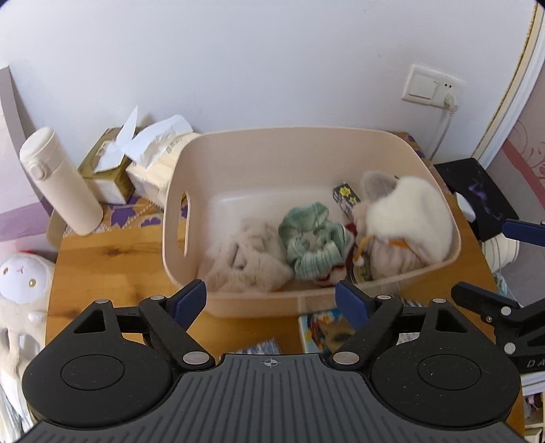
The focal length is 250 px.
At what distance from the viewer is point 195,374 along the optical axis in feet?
0.178

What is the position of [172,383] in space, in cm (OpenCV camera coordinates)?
(-2.6, 3.9, 5.1)

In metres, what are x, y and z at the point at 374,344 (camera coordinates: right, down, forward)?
(0.030, 0.035, 0.068)

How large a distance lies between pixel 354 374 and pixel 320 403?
0.044ft

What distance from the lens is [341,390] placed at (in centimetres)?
4.9

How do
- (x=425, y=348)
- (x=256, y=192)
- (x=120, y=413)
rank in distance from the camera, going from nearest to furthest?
(x=120, y=413), (x=425, y=348), (x=256, y=192)

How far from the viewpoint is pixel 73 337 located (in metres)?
0.056

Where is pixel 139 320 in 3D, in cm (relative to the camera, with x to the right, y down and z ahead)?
(-5.4, 3.6, 8.4)

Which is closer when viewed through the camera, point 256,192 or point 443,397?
point 443,397

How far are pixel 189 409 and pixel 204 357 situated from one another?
0.066 feet

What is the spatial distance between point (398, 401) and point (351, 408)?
0.44 inches

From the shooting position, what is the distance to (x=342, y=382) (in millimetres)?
52

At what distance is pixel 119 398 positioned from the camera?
0.040m

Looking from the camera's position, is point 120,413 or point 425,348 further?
point 425,348

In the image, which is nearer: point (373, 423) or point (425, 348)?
point (373, 423)

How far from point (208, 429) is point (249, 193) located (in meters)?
0.342

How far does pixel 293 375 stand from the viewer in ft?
0.183

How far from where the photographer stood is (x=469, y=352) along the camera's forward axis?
2.05 inches

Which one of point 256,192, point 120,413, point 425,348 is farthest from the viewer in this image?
point 256,192

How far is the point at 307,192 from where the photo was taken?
1.214ft

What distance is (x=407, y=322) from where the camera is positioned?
0.278 feet

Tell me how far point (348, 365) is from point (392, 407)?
1.9 cm
